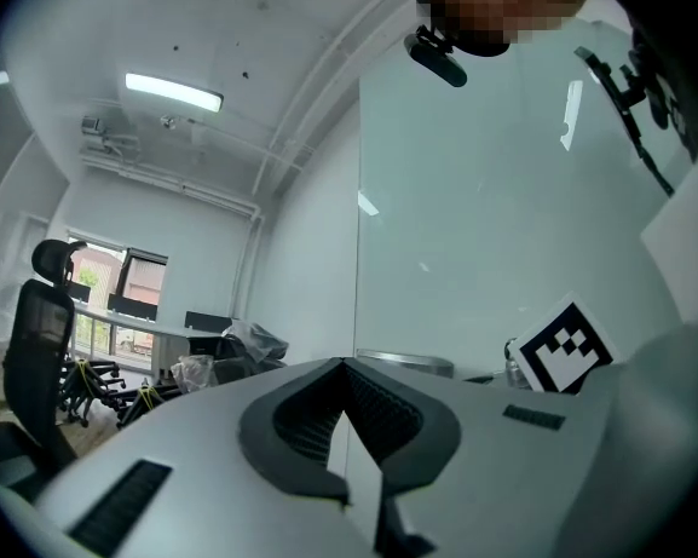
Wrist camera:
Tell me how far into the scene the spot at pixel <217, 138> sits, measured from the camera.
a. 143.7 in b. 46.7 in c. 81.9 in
c.
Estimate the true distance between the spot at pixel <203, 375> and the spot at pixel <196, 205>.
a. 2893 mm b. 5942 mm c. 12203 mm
a.
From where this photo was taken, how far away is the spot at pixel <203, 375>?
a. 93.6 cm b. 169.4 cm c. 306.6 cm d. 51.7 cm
a.
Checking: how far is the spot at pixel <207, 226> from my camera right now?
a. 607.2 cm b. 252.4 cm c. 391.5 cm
b.
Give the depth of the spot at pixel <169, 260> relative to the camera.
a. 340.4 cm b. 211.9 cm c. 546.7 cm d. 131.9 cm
b.
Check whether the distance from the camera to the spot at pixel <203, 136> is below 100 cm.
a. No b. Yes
a.
